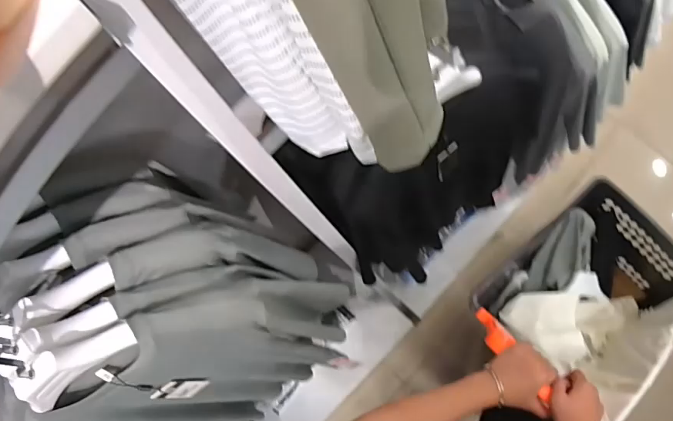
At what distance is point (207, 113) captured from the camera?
34.0 centimetres

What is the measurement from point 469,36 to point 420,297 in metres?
0.822

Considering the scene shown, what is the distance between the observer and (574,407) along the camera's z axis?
0.525 m

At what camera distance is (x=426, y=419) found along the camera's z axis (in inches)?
18.68

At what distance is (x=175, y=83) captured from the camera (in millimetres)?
299

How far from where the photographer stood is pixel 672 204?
4.478 meters

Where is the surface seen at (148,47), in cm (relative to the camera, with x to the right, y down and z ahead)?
(-11.9, -9.9, 26.5)

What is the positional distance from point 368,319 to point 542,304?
0.597 metres

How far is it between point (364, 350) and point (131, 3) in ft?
4.262

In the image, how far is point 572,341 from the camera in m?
0.939

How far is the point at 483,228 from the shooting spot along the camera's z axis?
1.435 meters

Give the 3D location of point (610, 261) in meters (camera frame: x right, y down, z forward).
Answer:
(0.692, 0.130, 1.061)

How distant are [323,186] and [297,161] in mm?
71

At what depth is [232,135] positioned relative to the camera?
378 mm

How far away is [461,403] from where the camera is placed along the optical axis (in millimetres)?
528

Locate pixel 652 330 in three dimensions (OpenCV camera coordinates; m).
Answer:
(0.708, 0.276, 0.881)
